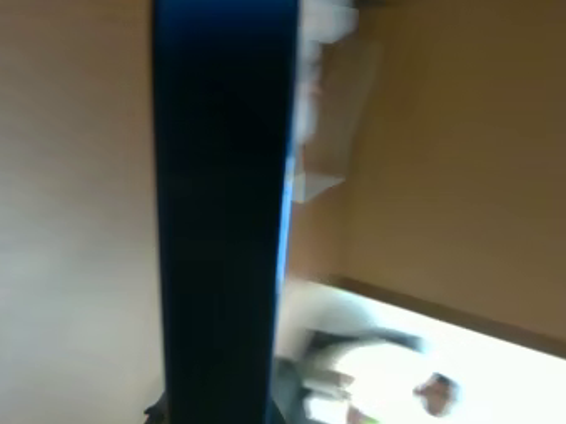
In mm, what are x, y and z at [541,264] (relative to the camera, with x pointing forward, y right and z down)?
(887, 400, 83)

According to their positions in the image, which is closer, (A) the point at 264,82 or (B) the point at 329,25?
(A) the point at 264,82

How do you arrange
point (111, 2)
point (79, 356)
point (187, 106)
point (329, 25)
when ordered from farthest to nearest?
point (329, 25)
point (79, 356)
point (111, 2)
point (187, 106)

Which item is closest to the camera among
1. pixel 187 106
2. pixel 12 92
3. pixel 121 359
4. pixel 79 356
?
pixel 187 106

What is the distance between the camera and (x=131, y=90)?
1.057 ft

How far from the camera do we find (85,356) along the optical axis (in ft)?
1.072

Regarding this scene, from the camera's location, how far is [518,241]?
0.886 m

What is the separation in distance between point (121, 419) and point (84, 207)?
0.177 meters

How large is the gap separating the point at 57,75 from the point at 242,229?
24.6 centimetres

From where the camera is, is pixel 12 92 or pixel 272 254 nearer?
pixel 272 254

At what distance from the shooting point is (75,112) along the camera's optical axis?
0.278 m

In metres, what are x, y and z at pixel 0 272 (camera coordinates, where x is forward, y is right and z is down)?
(0.246, -0.135, 0.029)

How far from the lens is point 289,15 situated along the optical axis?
0.145ft

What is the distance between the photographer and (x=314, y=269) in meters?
0.933

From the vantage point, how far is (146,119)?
1.131 feet

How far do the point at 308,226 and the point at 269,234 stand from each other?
781mm

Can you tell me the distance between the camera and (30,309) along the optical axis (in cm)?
27.0

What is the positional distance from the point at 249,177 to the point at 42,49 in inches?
9.44

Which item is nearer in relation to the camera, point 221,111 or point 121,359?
point 221,111

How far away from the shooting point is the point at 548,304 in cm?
91.0

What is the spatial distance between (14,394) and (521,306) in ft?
2.774

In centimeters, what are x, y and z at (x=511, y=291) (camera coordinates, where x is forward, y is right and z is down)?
(92.1, 36.9, 13.0)
